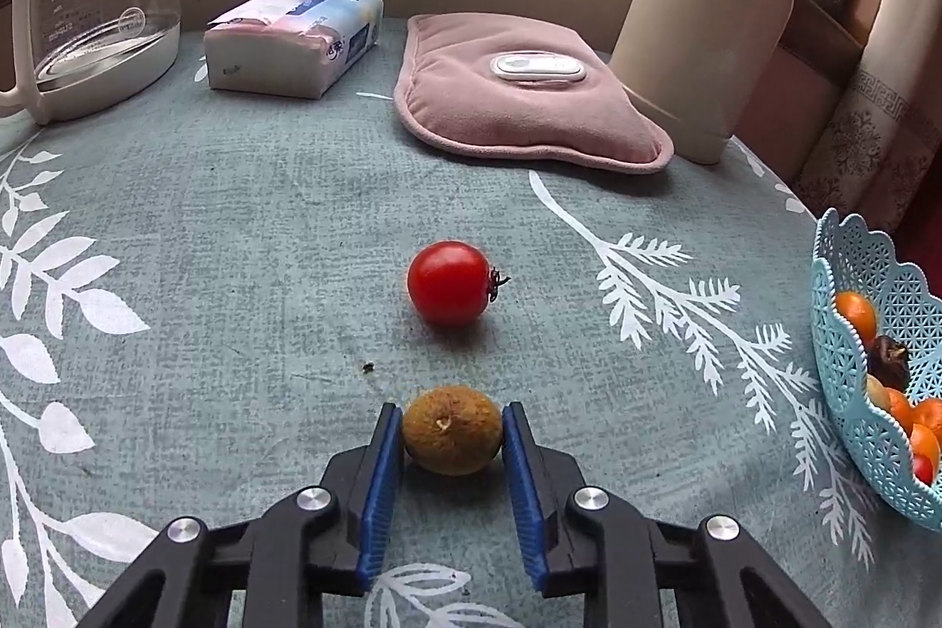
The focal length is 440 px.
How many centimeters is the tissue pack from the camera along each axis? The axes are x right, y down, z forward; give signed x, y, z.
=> (-9.7, -16.4, 21.7)
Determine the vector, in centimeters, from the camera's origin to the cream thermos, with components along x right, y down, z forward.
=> (18.3, -20.0, 21.9)
